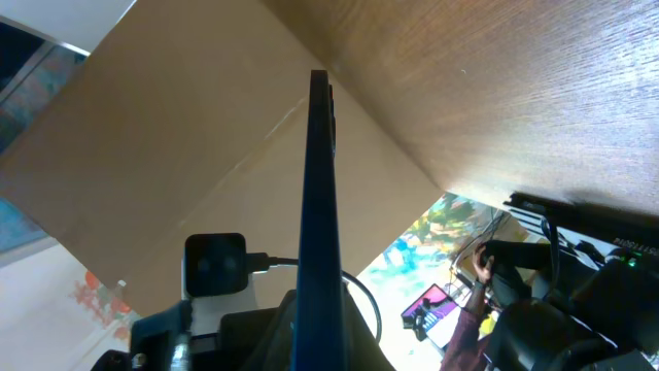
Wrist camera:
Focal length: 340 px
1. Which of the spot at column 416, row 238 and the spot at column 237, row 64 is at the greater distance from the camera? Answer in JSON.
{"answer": "spot at column 416, row 238"}
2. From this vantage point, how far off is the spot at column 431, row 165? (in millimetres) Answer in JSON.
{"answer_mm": 701}
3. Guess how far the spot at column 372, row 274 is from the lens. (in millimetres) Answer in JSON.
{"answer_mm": 2610}
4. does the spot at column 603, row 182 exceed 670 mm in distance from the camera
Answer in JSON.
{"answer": false}
